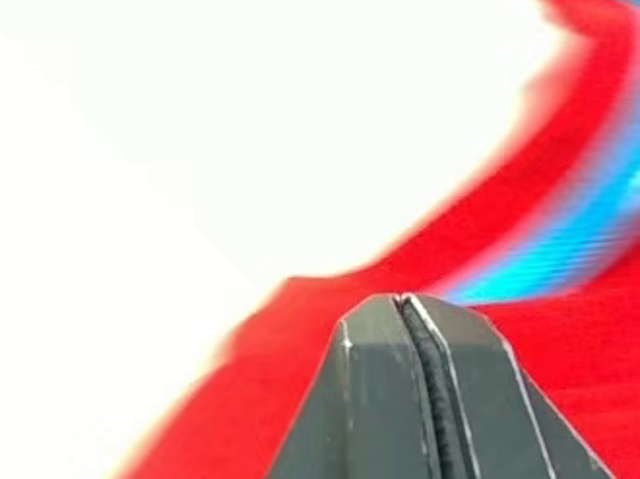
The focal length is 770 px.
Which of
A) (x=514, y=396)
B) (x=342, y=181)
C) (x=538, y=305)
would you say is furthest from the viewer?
(x=342, y=181)

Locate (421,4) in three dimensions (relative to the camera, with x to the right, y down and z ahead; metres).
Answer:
(0.033, -0.076, 0.246)

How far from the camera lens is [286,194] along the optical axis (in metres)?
0.178

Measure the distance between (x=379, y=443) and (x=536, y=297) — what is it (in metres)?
0.071

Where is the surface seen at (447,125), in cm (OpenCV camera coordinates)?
(3.2, -2.9, 19.1)

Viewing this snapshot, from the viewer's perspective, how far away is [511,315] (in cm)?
12.5

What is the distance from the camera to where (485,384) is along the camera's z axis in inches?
2.75

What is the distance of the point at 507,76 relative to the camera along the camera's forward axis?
0.204 meters

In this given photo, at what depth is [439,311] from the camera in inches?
3.25

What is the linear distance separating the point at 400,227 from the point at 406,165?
2.4cm

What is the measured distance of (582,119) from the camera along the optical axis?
0.162 m

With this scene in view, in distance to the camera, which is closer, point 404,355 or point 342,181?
point 404,355

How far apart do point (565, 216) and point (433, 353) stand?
7.6 centimetres

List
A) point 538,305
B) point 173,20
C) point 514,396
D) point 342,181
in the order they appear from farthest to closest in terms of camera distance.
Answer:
point 173,20 > point 342,181 > point 538,305 > point 514,396

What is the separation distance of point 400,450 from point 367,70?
169 millimetres

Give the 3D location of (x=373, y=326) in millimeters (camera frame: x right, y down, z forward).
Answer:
(5, 9, 79)

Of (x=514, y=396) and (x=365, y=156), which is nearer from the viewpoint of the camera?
(x=514, y=396)

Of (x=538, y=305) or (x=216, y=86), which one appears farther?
(x=216, y=86)

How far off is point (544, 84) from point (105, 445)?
0.134 meters

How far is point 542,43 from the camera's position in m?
0.212

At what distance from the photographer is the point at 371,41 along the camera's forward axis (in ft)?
0.762

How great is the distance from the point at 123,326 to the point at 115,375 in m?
0.013

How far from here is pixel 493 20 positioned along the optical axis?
0.230 meters
